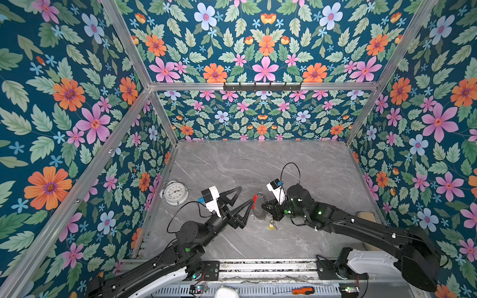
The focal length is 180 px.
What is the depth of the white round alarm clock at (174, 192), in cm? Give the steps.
Opposite edges: (170, 204), (178, 181)
Actual span ~ 12.1 cm
Apparent span = sqrt((178 - 170)**2 + (204 - 181)**2) = 24 px
Distance = focal length * actual span / apparent span = 180 * 12.1 / 24 = 90.8 cm
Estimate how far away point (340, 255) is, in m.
0.690
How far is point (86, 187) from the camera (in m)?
0.580
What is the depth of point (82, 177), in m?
0.584
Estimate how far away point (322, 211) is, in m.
0.585
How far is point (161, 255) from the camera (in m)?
0.526
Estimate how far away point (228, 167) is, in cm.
110.1
